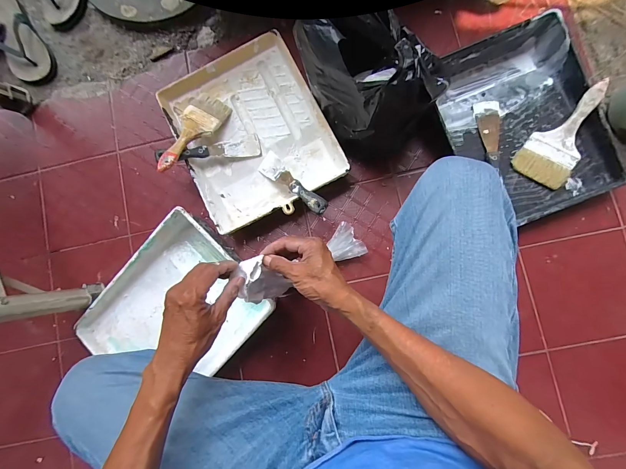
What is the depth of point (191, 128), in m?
0.586
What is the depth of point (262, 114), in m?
0.592
